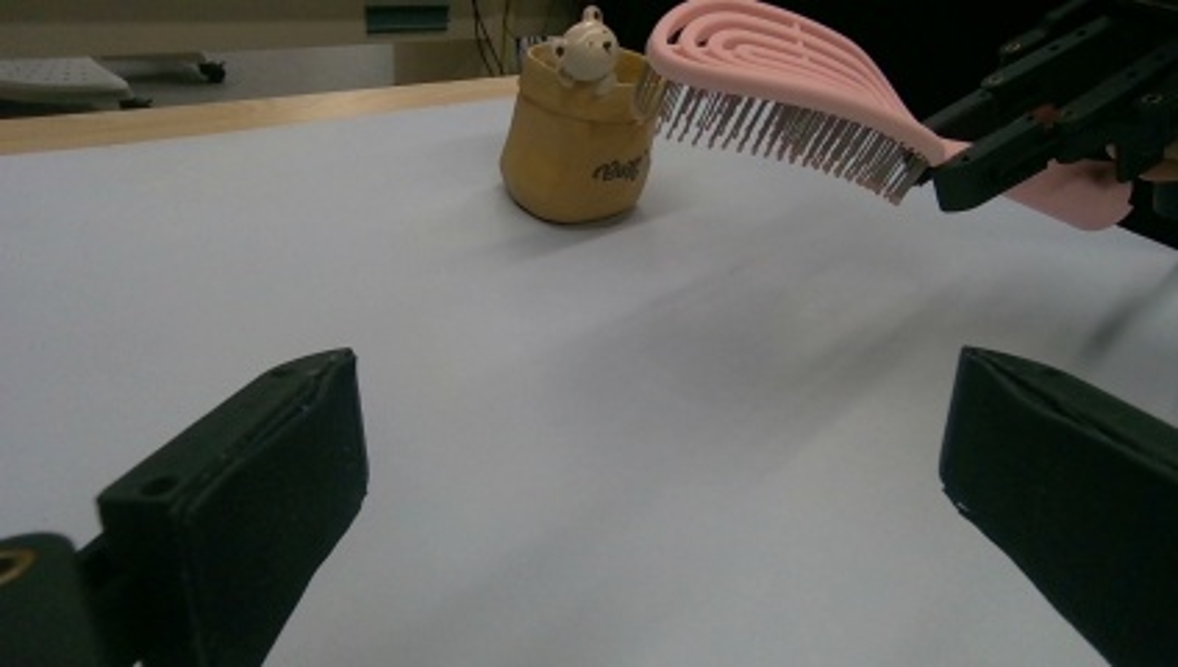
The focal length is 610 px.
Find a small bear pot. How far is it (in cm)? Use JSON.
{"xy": [573, 159], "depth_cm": 30.7}
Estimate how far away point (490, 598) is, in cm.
16.9
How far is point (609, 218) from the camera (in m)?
0.350
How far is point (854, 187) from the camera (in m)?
0.453
